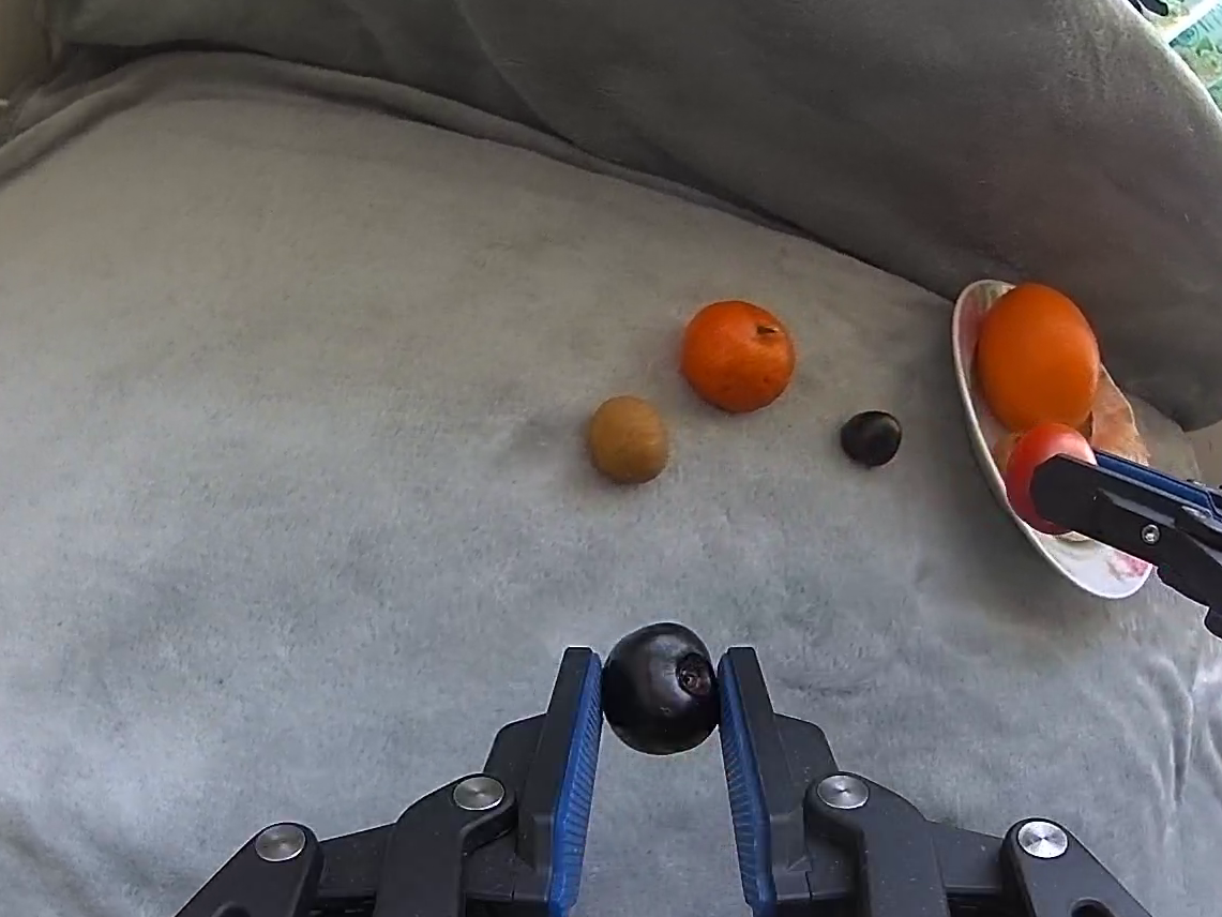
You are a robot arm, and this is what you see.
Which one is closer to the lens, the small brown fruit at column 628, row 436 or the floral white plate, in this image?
The small brown fruit

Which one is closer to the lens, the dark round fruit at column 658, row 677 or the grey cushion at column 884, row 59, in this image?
The dark round fruit

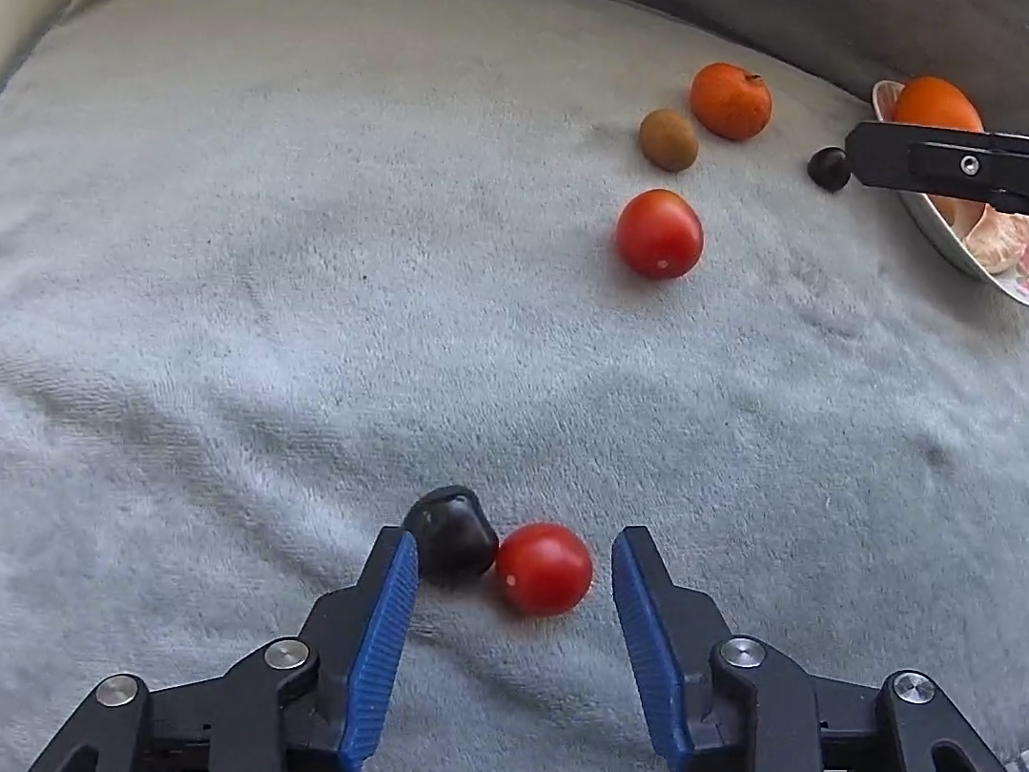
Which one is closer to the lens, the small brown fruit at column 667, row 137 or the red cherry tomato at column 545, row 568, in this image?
The red cherry tomato

